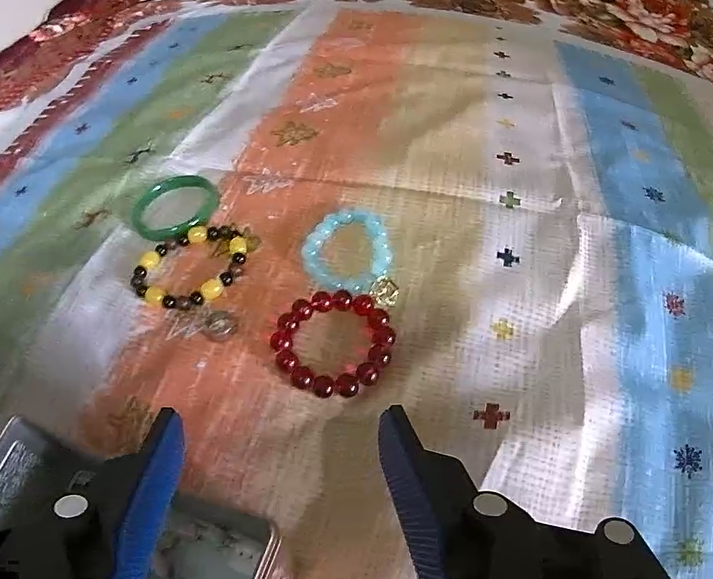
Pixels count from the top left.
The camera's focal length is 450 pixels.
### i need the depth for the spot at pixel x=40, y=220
About 34.3 centimeters

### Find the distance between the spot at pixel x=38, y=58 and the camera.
About 61.8 centimeters

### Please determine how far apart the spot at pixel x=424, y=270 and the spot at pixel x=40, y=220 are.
About 34.3 centimeters

